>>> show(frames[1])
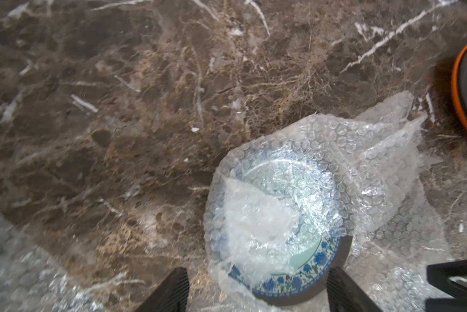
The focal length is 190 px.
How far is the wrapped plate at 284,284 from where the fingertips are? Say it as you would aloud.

One hundred sixteen millimetres

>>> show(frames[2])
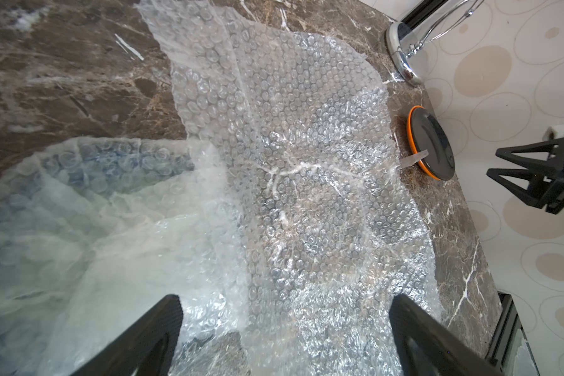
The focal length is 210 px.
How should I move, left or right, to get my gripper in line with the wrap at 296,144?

Right

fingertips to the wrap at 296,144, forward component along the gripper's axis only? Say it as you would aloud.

One hundred ninety-one millimetres

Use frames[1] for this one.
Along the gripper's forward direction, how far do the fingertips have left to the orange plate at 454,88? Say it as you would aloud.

Two hundred three millimetres

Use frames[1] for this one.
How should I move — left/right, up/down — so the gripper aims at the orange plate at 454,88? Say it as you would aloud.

Right: two hundred fifty-eight millimetres and up: sixty-five millimetres

